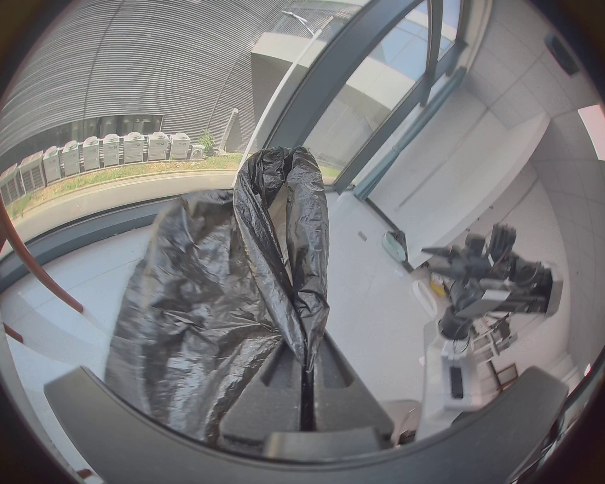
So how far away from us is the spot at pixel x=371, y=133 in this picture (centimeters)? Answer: 164
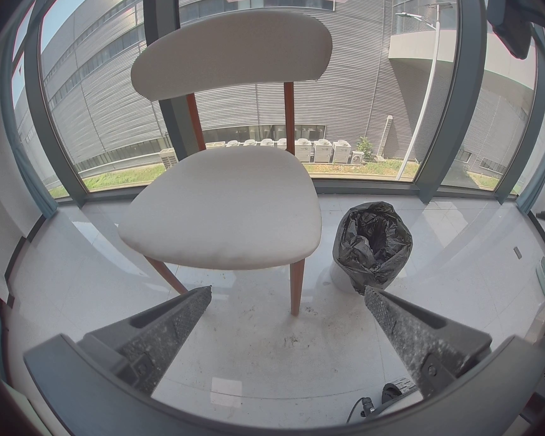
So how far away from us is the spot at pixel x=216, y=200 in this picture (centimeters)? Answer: 32
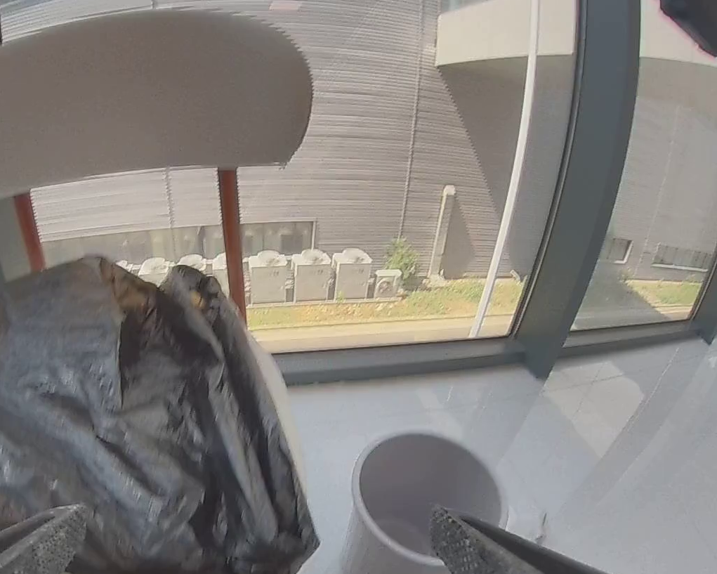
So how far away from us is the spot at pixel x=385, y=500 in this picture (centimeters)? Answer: 60
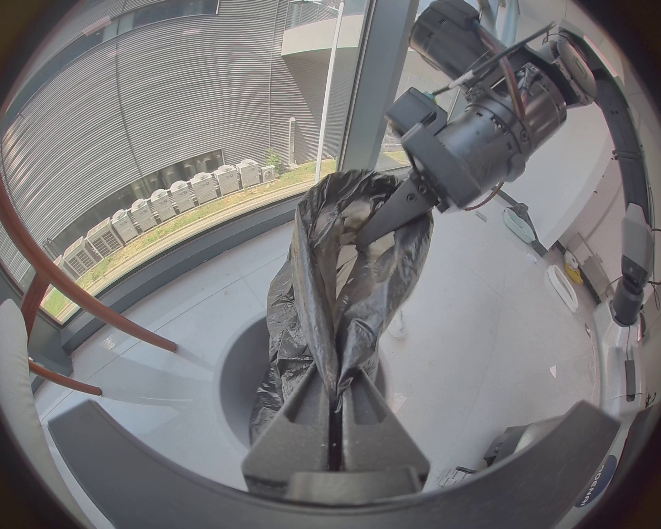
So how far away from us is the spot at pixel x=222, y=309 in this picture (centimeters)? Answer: 46
